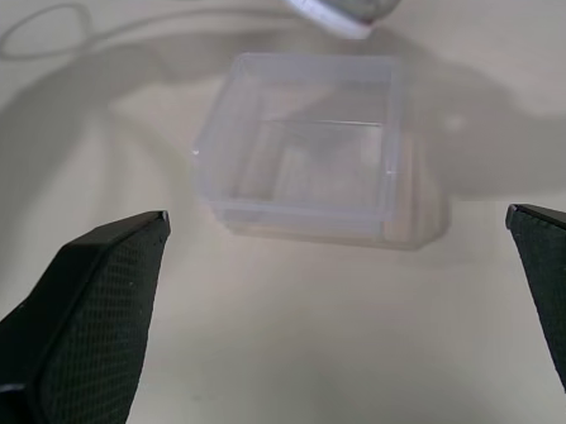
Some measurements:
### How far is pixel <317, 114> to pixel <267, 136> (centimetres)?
Just about 3.7cm.

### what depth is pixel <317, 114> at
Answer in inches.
The depth is 13.2in.

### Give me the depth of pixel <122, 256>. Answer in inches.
The depth is 3.2in.

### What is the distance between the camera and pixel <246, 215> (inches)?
11.4in from the camera.

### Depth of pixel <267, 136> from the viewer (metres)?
Its depth is about 0.331m.

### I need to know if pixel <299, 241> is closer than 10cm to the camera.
no

